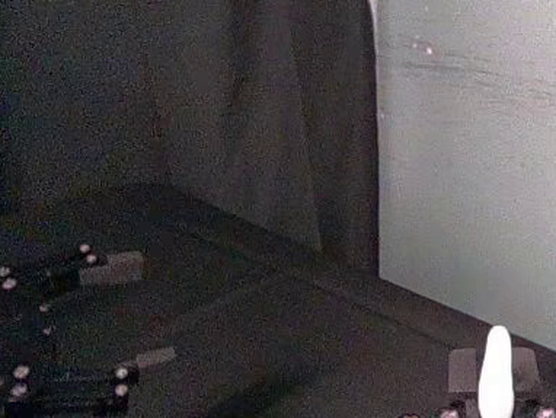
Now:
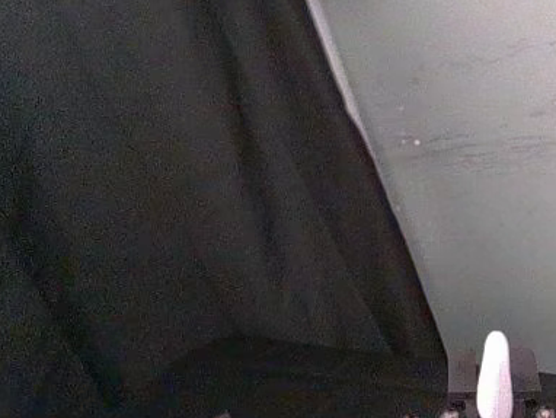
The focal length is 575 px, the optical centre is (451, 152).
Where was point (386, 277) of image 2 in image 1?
[345, 181]
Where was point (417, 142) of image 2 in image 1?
[429, 50]
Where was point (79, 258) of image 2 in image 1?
[15, 36]
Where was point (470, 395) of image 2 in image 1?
on the gripper
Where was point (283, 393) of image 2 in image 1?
[203, 260]
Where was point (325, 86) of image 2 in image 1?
out of view
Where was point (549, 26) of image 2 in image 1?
out of view
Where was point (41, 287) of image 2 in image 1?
out of view
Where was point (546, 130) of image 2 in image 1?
out of view
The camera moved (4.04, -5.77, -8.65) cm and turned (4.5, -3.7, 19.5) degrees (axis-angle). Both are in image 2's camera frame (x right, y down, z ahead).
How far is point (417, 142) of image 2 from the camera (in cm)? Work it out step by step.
Same point in image 1: (429, 50)
Lens distortion: small
Corrected for the turn = (429, 50) rotated by (-4.5, 3.7, -19.5) degrees = (441, 102)
Shift in y = 102 - 142 = -40 px
Pixels from centre = 102 - 152 = -50 px
Depth = (focal length * move down - pixels from centre * move ahead) / shift = (575 * (-5.77) - (-50) * (-8.65)) / (-40) = (-3317.75 - 432.5) / (-40) = -3750.25 / (-40) = 93.8 cm
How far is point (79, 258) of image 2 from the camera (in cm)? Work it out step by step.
Same point in image 1: (15, 36)
Lens distortion: too large to triangulate
Depth by eye ≈ 75.4 cm
